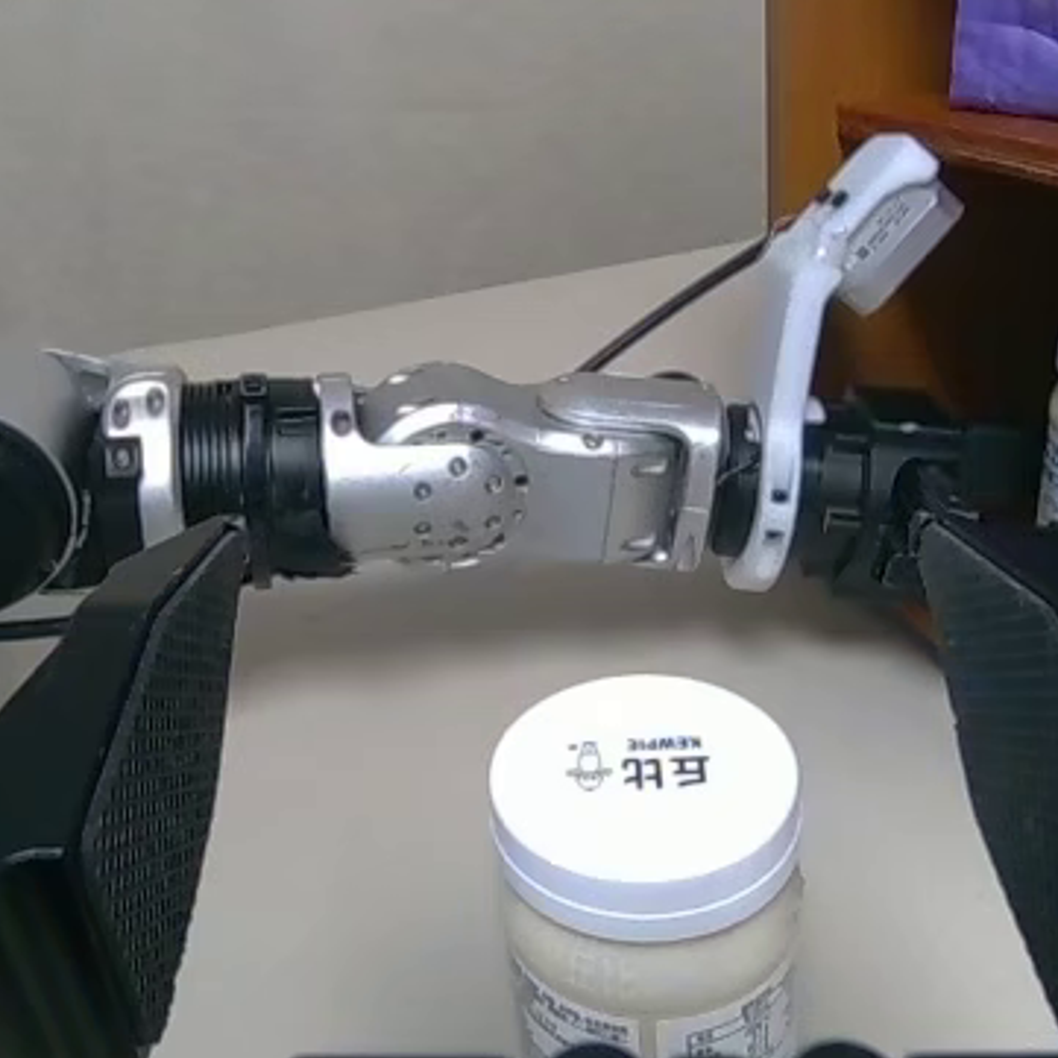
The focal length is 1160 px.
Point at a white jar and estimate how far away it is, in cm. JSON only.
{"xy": [643, 789], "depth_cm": 21.4}
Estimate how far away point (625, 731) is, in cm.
22.9
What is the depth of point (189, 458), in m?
0.32
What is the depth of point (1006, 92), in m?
0.34
